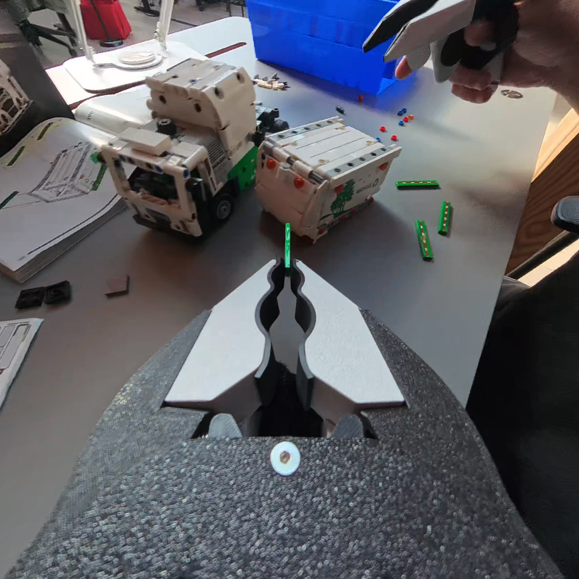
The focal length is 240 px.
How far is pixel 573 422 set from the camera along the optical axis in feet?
0.614

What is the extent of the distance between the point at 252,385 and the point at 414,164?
0.339 metres

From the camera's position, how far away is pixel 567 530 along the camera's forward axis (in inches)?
6.76

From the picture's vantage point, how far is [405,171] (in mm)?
293

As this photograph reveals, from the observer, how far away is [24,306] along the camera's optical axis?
0.187 m

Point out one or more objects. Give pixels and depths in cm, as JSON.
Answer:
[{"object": "thin green strip", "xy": [287, 242], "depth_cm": 15.5}, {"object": "blue bin", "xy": [319, 43], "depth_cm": 39.5}]

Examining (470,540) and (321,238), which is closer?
(470,540)

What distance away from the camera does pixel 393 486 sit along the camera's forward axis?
4.6cm

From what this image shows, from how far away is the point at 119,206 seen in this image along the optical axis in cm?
24.7

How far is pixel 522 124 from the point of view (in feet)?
1.179

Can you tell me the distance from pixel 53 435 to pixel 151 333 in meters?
0.076

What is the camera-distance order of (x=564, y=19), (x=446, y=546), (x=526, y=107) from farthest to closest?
1. (x=526, y=107)
2. (x=564, y=19)
3. (x=446, y=546)

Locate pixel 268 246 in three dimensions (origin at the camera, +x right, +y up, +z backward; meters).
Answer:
(-0.020, 0.040, -0.226)

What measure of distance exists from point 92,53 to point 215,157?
47.0cm

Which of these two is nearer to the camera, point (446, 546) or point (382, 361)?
point (446, 546)

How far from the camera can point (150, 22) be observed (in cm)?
318.1

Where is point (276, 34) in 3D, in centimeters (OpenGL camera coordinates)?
(-2.2, 44.5, -42.4)

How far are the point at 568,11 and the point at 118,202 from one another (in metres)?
0.435
